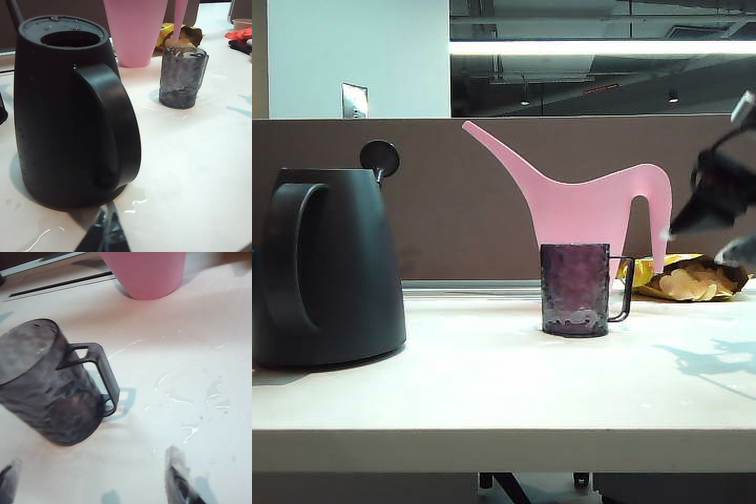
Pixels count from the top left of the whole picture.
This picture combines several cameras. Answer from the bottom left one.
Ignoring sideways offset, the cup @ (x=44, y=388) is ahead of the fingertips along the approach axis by 8.2 cm.
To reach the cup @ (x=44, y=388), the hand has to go left.
